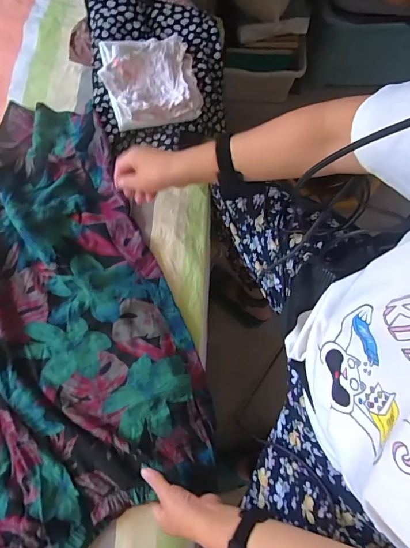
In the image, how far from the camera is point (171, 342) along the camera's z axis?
613 millimetres

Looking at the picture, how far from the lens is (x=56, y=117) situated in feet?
2.304

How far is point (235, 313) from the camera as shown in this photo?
3.488ft

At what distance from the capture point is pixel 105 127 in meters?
0.646

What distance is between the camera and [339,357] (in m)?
0.387

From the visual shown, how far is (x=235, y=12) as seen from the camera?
3.238 feet

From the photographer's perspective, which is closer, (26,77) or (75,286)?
(75,286)

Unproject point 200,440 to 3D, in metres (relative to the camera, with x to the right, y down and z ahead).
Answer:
(-0.007, 0.272, 0.593)

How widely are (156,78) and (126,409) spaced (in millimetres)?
588

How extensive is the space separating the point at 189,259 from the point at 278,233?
0.165 m

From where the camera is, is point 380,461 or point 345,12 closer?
point 380,461

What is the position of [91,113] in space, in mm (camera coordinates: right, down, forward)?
(-200, -282, 639)

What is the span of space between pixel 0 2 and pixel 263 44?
68.5cm

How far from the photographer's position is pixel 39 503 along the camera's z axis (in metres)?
0.519

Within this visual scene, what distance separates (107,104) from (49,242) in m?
0.272

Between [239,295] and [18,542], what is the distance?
67.3 centimetres

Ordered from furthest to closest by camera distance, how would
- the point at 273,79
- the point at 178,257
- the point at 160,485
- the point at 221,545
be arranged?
the point at 273,79 → the point at 178,257 → the point at 160,485 → the point at 221,545

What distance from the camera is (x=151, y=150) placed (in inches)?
21.32

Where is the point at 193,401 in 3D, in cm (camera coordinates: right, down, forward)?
(-2.0, 21.1, 60.3)

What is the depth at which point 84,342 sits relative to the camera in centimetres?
61.7

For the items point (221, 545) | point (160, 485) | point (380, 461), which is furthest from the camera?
point (160, 485)

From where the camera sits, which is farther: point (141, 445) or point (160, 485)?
point (141, 445)

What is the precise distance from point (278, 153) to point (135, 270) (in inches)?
12.66
